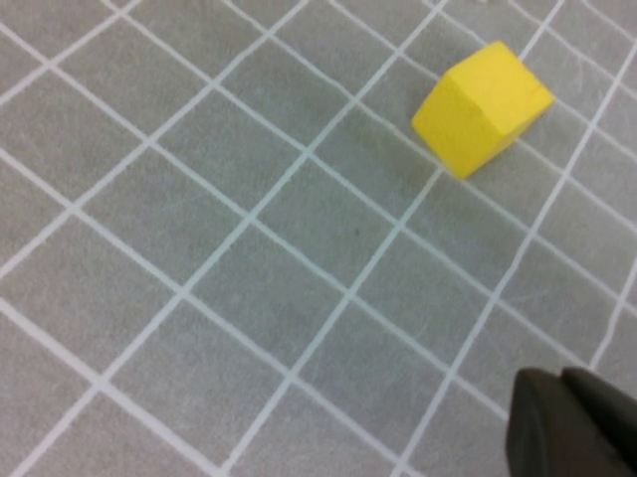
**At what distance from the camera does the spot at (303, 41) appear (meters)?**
0.27

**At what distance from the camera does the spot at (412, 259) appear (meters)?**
0.24

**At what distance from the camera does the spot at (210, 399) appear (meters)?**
0.20

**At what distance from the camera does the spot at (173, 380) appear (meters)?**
0.20

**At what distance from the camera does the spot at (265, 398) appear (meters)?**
0.21

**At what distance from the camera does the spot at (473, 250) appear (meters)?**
0.25

